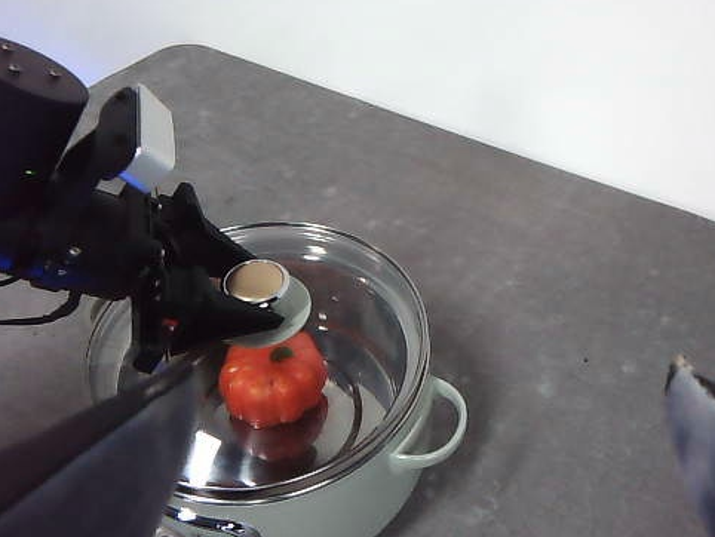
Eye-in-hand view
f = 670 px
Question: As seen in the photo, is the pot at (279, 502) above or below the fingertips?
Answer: below

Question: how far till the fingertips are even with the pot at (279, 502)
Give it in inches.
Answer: 8.2 in

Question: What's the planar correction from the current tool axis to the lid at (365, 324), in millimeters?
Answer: left 57 mm / down 188 mm

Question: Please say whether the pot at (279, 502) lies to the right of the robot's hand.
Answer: no

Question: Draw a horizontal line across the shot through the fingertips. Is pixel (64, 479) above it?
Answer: no

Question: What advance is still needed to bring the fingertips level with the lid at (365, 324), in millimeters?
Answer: 387 mm

